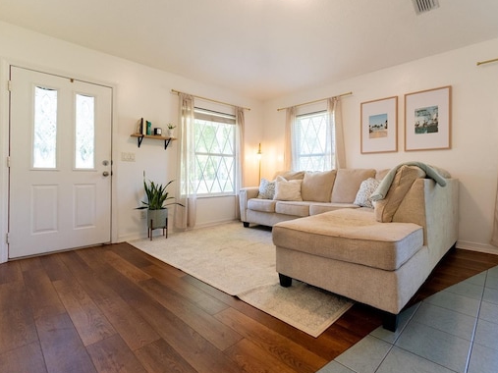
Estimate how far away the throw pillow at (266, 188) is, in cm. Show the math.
Opposite edges: (265, 178), (265, 199)
Actual size ≈ 34.2 cm
Size in the image = 199 - 178 = 21 px
Focal length ≈ 250 px
Depth = focal length × actual size / size in the image = 250 × 34.2 / 21 = 407.1 cm
